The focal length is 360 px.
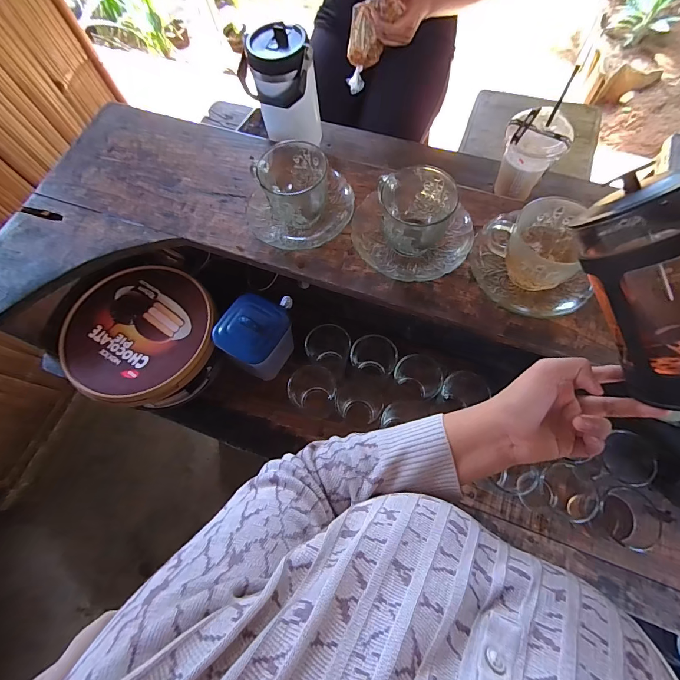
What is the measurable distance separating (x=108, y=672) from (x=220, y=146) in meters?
0.567

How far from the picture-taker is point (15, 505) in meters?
1.213

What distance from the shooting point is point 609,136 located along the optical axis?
85.27 inches

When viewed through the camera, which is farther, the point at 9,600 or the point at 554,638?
the point at 9,600

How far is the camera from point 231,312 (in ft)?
1.565

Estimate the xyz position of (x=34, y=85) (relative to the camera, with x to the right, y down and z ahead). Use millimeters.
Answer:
(-824, -687, 968)

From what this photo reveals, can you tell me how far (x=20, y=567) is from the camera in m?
1.225

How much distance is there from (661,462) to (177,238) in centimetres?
69.6

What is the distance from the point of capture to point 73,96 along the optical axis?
1062 millimetres

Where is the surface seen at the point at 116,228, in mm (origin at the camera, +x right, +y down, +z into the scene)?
(-295, -147, 475)

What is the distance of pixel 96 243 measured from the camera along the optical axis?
466mm

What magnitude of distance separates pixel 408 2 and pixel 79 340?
2.387 ft

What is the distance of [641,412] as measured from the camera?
0.300 m

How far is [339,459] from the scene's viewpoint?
343 mm

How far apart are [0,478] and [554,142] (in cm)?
168.8

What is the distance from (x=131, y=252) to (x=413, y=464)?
0.438m

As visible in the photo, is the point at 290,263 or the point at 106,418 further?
the point at 106,418

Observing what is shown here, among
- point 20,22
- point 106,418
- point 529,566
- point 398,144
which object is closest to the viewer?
point 529,566

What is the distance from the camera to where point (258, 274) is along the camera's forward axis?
0.604 metres

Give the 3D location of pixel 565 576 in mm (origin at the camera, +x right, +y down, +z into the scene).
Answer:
(170, 178, 270)

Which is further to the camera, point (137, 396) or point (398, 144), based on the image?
point (398, 144)

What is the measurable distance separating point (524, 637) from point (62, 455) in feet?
5.266

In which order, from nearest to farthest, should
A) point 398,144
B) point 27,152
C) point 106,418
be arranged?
point 398,144, point 27,152, point 106,418
